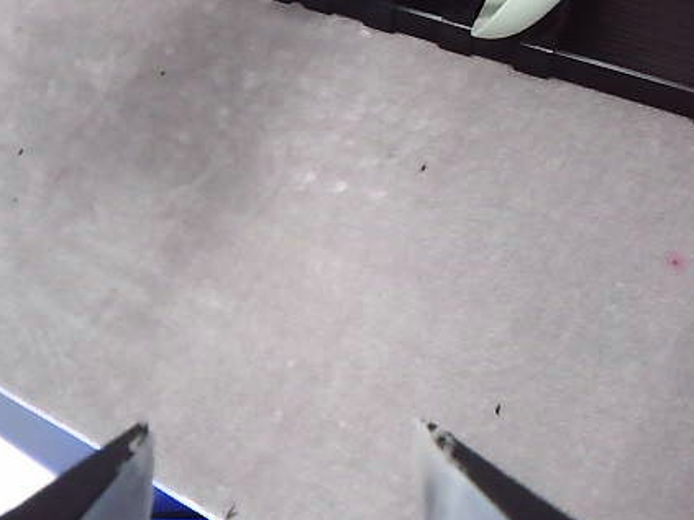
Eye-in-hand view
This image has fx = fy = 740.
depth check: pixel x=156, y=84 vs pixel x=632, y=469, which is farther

Pixel x=156, y=84

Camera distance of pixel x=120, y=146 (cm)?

53.5 cm

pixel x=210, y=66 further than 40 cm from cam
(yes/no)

Yes

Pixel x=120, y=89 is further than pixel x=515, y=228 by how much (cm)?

9.3 cm

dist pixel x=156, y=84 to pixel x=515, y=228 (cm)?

28.5 cm

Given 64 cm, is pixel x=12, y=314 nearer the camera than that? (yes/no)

Yes

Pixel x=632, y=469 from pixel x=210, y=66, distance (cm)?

39.1 cm

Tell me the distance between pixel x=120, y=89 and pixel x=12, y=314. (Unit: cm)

18.8 cm

